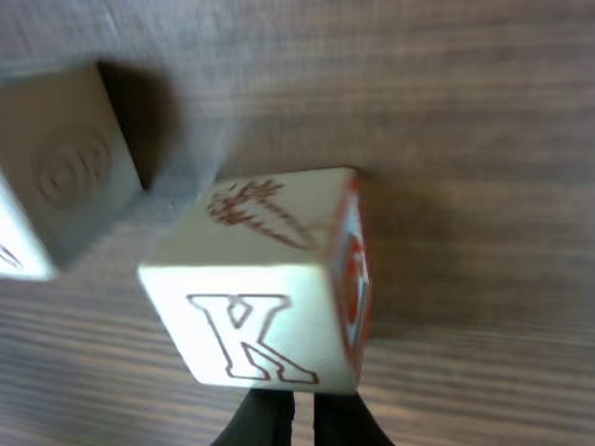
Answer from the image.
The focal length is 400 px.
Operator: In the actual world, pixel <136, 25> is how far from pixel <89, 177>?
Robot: around 0.028 meters
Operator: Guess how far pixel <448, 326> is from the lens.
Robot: around 0.091 meters
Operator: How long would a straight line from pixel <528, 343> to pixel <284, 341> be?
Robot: around 0.060 meters
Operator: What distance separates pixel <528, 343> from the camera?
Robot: around 0.088 meters
